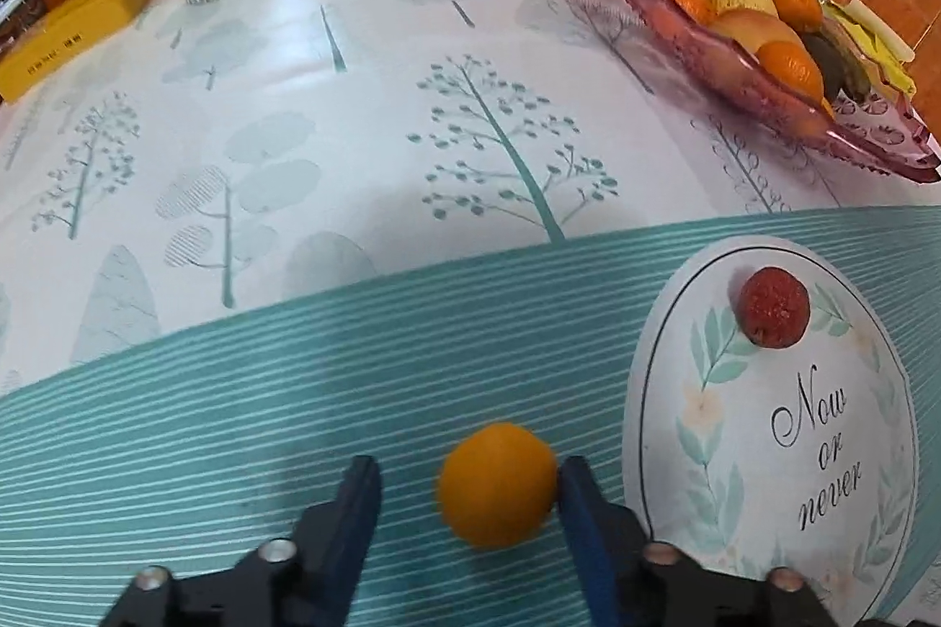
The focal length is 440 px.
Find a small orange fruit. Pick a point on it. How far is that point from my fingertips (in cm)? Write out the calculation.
Where the fingertips would meet: pixel (461, 471), depth ≈ 13.1 cm
Small orange fruit: pixel (499, 477), depth ≈ 11.0 cm
Ahead = object depth - fingertip depth = 11.0 - 13.1 = -2.1 cm
Right of the fingertips ≈ 1.0 cm
Down from the fingertips ≈ -0.4 cm
Distance = sqrt(ahead^2 + right^2 + down^2) = sqrt((-2.1)^2 + 1.0^2 + (-0.4)^2) = 2.4 cm
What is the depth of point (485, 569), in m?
0.13
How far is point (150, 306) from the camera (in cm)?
14.8
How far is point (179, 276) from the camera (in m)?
0.15
